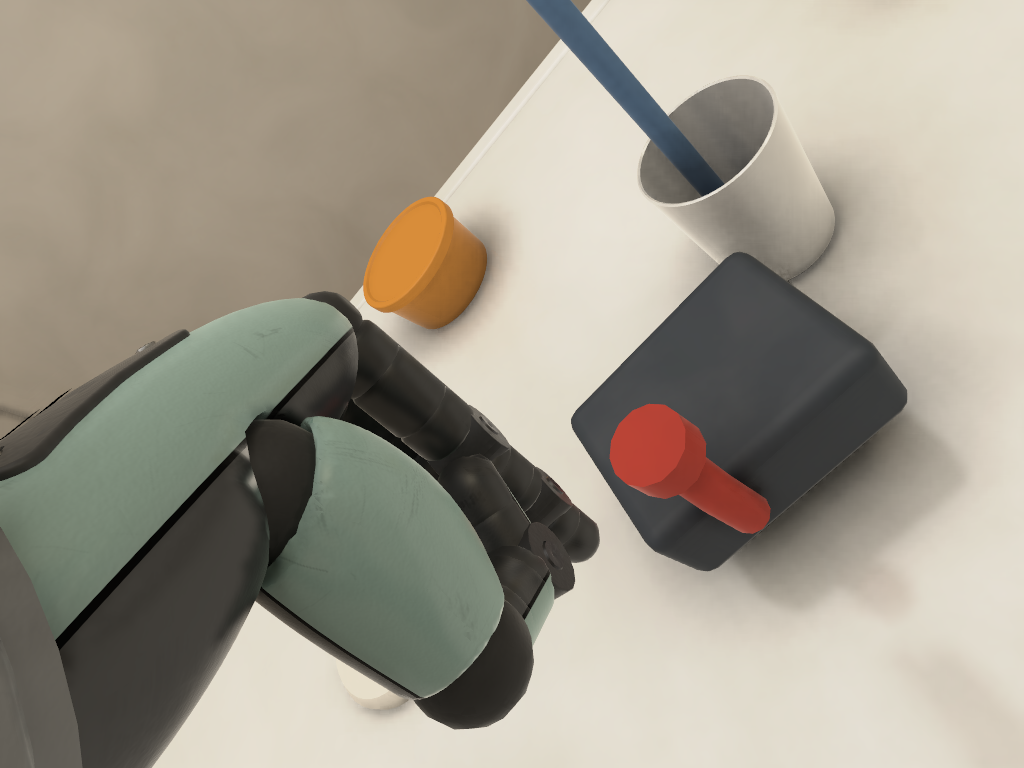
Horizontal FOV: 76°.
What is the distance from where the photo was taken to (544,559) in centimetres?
11.7

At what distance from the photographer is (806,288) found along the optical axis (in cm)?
32.9

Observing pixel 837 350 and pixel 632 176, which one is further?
pixel 632 176

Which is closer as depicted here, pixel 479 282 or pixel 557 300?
pixel 557 300

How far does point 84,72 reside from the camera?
1721 millimetres

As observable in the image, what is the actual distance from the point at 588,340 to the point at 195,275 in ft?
6.775

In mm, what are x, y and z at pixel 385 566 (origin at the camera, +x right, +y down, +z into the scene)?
(-15, 22, 77)

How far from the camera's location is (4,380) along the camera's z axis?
2.130 m

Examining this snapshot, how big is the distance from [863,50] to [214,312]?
7.352ft

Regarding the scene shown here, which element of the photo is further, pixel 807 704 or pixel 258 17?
pixel 258 17

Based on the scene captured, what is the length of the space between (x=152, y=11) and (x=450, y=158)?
914 millimetres

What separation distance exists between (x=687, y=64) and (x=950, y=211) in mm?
239

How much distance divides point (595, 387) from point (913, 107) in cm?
22.0

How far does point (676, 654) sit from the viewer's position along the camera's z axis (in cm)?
30.0

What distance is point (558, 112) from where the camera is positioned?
1.835 ft

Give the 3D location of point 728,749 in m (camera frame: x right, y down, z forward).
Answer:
(0.090, 0.151, 0.269)

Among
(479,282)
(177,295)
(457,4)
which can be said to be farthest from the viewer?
(177,295)

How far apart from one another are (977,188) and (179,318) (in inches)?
92.31

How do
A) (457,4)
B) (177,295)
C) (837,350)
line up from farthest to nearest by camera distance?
(177,295) → (457,4) → (837,350)

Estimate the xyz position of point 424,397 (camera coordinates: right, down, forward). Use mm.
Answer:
(-17, 3, 125)

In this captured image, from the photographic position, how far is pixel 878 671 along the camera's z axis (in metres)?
0.245

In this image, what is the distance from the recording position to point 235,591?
6.4cm

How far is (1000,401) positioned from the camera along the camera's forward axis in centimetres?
25.2
